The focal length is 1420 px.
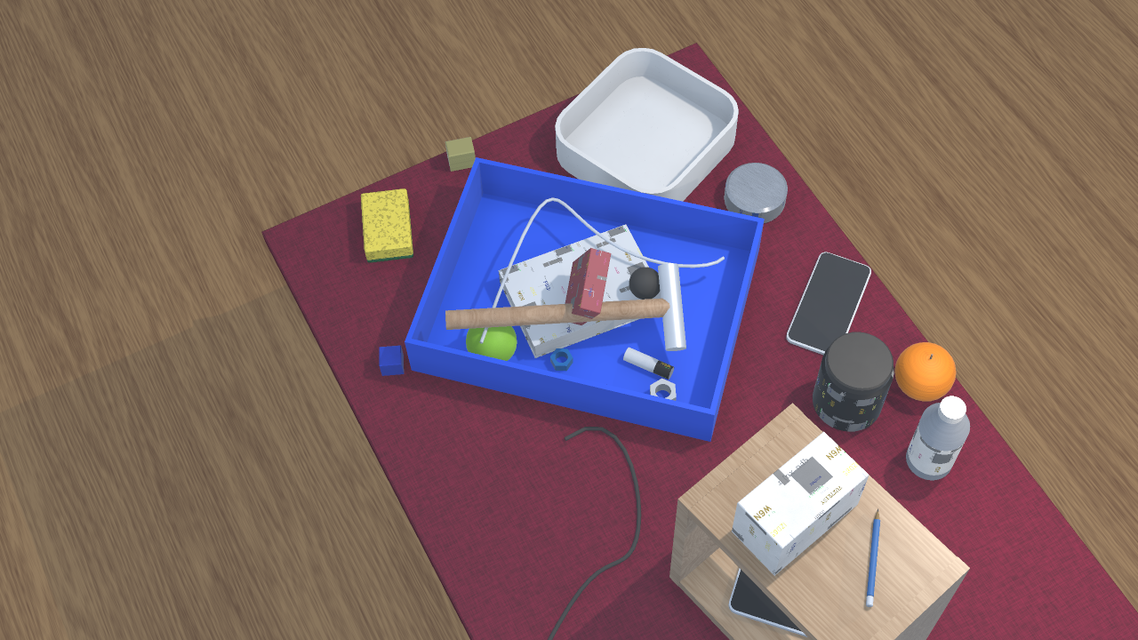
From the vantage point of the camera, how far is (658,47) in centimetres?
297.8

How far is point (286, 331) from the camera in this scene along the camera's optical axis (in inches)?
104.28

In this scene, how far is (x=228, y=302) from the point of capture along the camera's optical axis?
8.803 ft

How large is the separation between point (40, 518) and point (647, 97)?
4.234ft

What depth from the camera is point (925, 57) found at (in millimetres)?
2949

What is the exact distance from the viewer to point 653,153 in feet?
6.65

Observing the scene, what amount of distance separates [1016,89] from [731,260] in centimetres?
125.1

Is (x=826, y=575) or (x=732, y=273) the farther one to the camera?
(x=732, y=273)

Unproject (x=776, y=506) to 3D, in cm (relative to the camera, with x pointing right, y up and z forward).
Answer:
(20.7, -18.6, 141.8)

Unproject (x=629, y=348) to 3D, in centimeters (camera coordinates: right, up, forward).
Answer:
(7.8, -3.8, 184.7)

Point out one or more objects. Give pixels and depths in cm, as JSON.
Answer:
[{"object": "can", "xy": [756, 191], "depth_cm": 195.1}, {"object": "jar", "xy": [853, 381], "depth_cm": 171.1}]

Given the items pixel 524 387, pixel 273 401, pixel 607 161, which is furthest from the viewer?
pixel 273 401

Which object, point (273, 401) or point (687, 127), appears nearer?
point (687, 127)

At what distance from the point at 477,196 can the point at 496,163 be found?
0.207 ft

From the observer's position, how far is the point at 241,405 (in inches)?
101.23

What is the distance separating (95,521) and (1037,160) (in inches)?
74.78

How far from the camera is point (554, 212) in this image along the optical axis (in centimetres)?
198.0

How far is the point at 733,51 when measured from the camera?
9.741 feet
